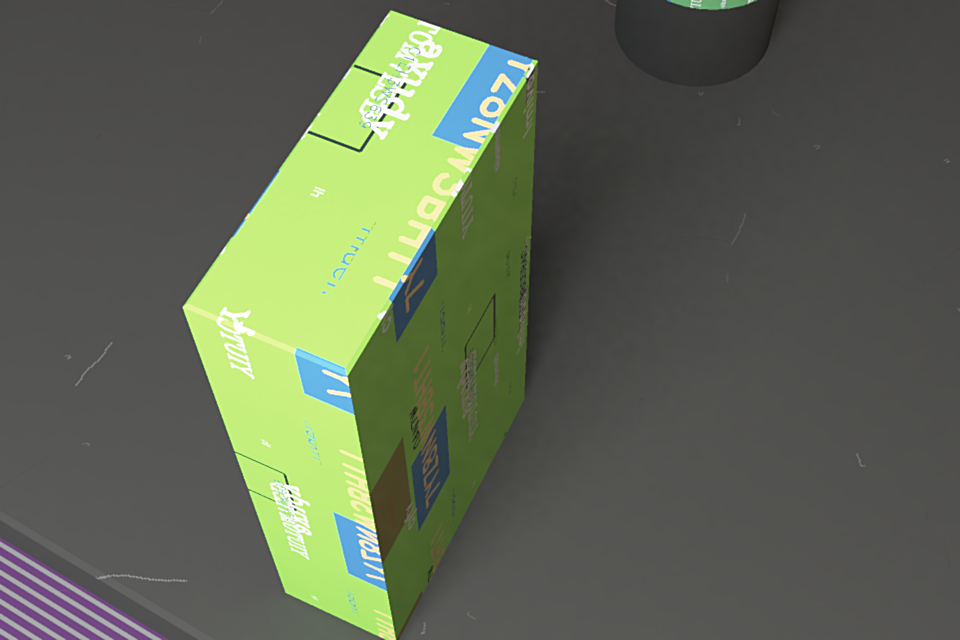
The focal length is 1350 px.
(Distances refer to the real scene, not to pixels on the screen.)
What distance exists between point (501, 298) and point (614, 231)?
127mm

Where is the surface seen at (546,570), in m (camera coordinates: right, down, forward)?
(0.020, 0.075, 0.406)

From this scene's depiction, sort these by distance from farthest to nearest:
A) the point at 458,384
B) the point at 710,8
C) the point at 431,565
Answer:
the point at 710,8 → the point at 431,565 → the point at 458,384

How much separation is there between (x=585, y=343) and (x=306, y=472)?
0.157 m

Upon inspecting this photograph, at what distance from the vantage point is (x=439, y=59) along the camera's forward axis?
0.302 m

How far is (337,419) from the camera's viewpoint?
0.915 ft

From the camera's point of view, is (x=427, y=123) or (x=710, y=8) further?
(x=710, y=8)

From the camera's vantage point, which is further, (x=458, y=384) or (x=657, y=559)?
(x=657, y=559)

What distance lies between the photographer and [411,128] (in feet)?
0.956

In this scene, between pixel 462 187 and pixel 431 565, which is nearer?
pixel 462 187

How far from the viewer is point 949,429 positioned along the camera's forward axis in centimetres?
43.0

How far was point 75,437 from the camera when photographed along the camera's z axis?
0.431m

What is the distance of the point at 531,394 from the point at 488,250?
0.122 meters

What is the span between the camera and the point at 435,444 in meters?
0.347

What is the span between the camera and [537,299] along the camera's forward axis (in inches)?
17.99

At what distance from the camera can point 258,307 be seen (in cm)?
26.7

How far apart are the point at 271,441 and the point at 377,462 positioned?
25 millimetres

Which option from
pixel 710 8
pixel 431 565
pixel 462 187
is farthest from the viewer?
pixel 710 8

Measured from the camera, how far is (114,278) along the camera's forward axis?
0.463m

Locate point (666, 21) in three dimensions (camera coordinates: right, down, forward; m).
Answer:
(0.067, -0.107, 0.484)

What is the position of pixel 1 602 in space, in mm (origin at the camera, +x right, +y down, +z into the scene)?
(-465, 274, 1314)

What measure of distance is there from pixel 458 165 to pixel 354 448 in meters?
0.064

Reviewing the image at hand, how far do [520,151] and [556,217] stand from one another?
159mm
